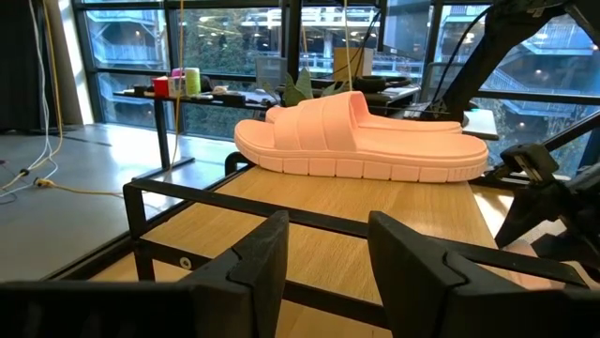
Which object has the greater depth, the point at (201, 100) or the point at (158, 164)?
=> The point at (158, 164) is further.
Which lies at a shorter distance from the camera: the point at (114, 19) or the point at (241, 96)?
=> Going with the point at (241, 96).
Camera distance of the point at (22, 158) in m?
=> 2.9 meters or so.
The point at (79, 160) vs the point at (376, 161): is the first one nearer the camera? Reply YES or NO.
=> NO
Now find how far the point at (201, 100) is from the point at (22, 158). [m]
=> 2.2 meters or so.
